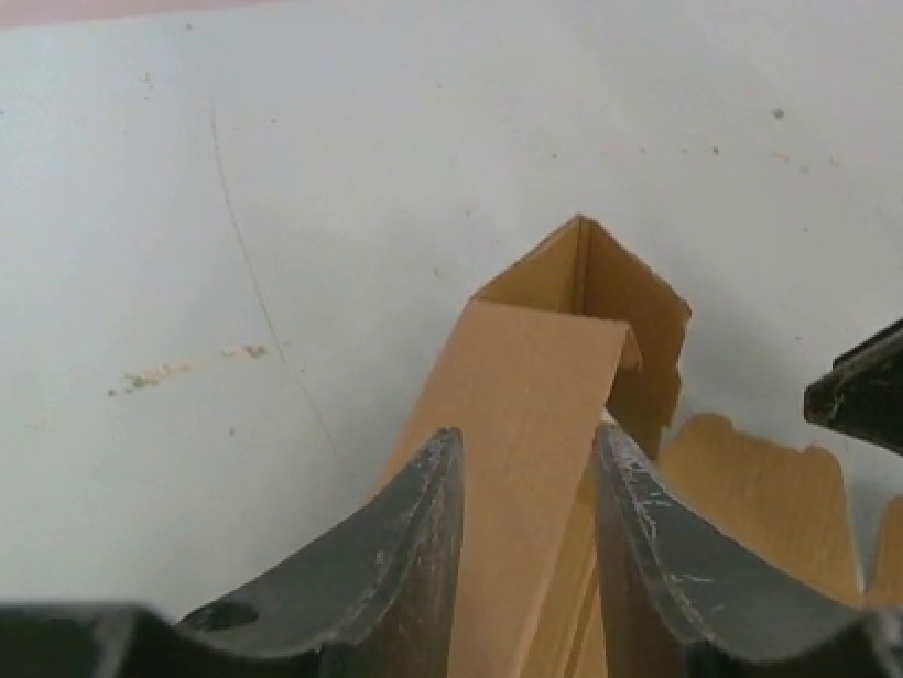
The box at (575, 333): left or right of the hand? That's right.
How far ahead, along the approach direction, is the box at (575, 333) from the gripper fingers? Close to 67 millimeters.
